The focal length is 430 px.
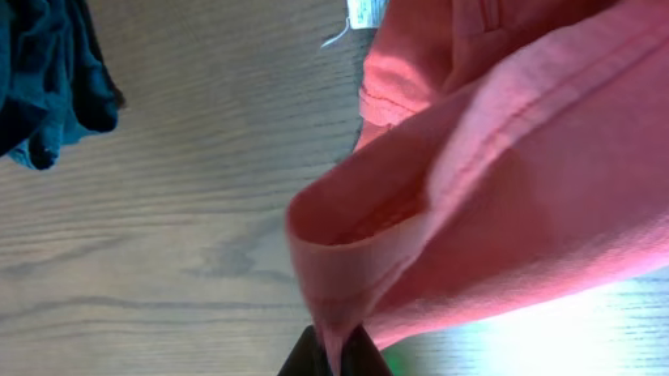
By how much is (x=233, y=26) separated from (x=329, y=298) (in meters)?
0.14

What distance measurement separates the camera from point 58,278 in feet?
1.10

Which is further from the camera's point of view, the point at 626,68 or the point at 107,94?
the point at 107,94

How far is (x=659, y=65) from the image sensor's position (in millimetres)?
144

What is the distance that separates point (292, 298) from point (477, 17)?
21.0 cm

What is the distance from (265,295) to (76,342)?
0.718 feet

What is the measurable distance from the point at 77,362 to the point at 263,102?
1.148ft

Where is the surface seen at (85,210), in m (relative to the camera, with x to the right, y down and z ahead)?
(-0.170, 0.016, 0.287)

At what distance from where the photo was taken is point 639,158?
0.496 feet

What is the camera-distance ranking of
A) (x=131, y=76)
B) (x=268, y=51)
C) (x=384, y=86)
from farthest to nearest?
(x=131, y=76), (x=268, y=51), (x=384, y=86)

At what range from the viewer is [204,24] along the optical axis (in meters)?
0.20

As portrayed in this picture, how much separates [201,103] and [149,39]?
0.04 meters

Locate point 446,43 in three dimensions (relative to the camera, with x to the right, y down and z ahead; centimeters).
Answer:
(4.2, -5.5, 16.2)

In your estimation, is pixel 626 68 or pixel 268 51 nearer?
pixel 626 68

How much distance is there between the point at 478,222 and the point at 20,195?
1.000 feet

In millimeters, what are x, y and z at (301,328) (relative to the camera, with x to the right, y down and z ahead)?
(-24, 102, 305)

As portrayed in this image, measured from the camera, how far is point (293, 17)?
192 millimetres

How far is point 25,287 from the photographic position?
0.35 m

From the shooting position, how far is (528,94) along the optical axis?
0.15 meters

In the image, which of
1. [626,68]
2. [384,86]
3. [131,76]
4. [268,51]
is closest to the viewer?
[626,68]

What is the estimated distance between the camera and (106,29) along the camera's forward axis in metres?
0.21

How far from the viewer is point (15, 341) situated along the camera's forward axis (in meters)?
0.41

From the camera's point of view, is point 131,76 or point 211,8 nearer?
point 211,8
